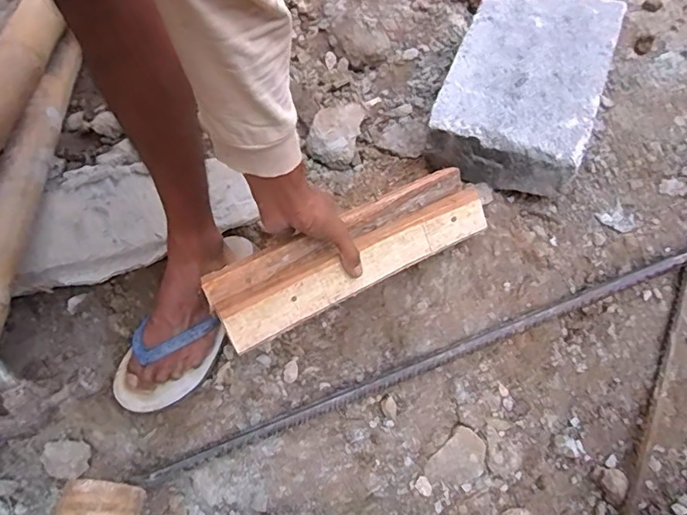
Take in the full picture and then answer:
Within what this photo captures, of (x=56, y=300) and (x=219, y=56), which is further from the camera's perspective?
(x=56, y=300)

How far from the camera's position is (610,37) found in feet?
2.357

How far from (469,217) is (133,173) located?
49.5 centimetres

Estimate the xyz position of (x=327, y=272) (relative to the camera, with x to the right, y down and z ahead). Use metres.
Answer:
(-0.018, 0.017, 0.581)

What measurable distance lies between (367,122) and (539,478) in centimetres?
57.5

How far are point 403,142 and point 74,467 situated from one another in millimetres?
630

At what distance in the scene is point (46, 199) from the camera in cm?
73.7

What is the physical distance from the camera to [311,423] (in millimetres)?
629

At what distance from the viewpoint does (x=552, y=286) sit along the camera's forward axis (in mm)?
665

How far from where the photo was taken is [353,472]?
1.941 ft

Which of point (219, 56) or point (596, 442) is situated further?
point (596, 442)

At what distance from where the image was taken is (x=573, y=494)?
1.952ft

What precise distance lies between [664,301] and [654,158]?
0.229 metres

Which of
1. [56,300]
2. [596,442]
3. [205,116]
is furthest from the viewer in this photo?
[56,300]

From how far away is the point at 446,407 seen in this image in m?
0.624

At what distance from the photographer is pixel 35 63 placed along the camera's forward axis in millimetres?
760

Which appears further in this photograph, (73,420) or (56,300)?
(56,300)

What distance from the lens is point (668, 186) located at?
2.387ft

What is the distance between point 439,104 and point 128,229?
0.468m

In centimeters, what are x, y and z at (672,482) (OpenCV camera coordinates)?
(38.3, 26.1, 59.5)

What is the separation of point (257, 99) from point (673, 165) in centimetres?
64.3

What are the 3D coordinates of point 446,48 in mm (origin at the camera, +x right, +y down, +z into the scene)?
(173, -354, 865)

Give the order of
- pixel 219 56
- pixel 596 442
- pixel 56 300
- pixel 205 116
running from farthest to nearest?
1. pixel 56 300
2. pixel 596 442
3. pixel 205 116
4. pixel 219 56
